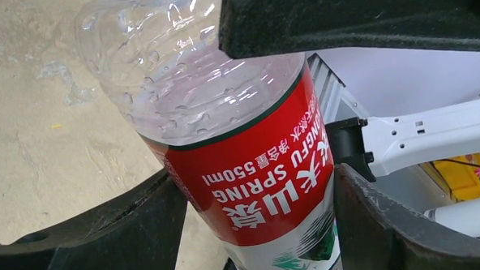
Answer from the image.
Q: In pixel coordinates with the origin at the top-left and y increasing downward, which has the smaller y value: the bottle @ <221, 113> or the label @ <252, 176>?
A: the bottle
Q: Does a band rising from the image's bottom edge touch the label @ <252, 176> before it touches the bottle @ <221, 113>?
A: yes
